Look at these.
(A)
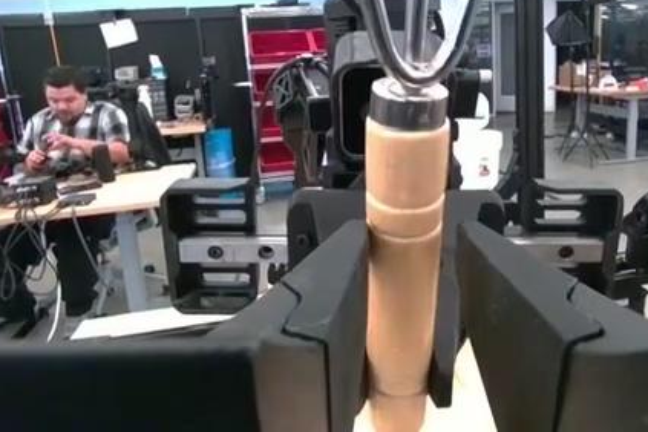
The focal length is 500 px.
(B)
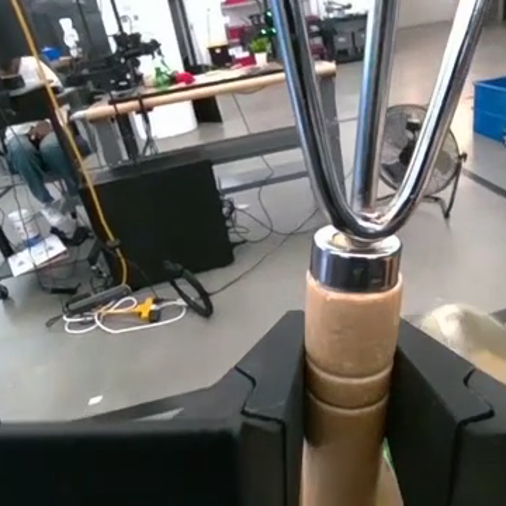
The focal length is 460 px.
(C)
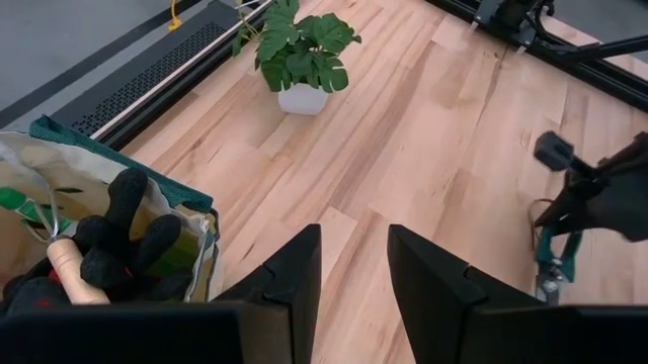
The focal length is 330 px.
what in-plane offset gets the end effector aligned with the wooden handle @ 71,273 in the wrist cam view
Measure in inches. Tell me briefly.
Move the gripper 6.9 inches to the left and 2.8 inches down.
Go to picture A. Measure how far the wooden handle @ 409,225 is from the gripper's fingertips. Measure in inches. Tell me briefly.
0.3 inches away.
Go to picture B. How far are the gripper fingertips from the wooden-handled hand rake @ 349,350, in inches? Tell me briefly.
Distance is 1.2 inches.
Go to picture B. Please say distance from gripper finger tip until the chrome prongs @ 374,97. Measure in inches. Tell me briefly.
About 2.3 inches.
